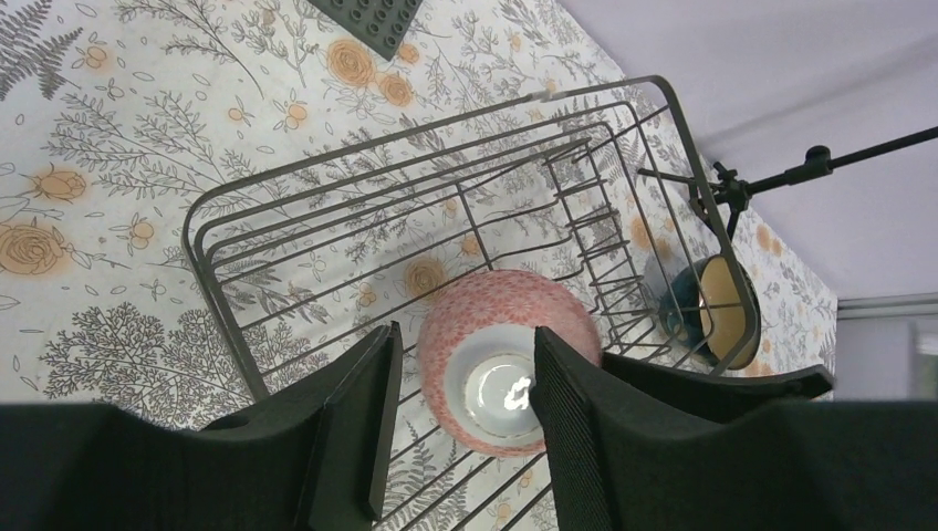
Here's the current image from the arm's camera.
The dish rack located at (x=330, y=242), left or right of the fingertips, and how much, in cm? Left 10 centimeters
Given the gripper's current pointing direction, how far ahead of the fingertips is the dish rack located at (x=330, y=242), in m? About 0.15 meters
